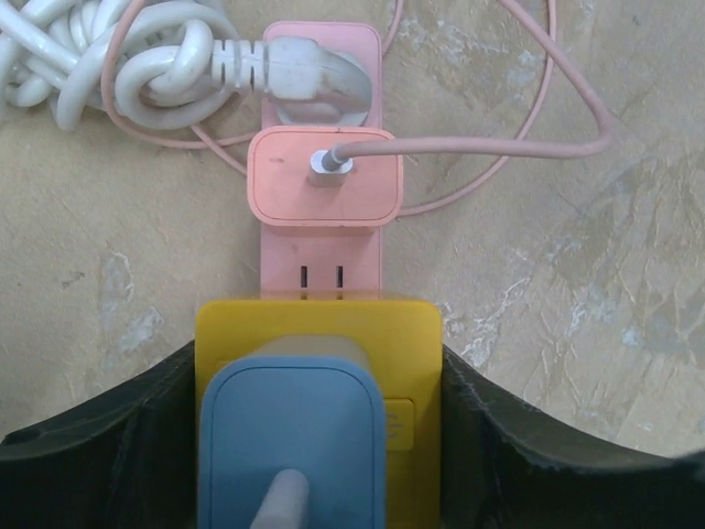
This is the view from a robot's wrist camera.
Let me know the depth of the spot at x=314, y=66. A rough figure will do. 14 cm
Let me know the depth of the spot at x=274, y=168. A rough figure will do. 13 cm
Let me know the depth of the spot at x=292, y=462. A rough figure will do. 8 cm
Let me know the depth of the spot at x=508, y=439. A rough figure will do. 7 cm
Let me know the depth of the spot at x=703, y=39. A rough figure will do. 22 cm
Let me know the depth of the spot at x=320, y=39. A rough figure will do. 17 cm
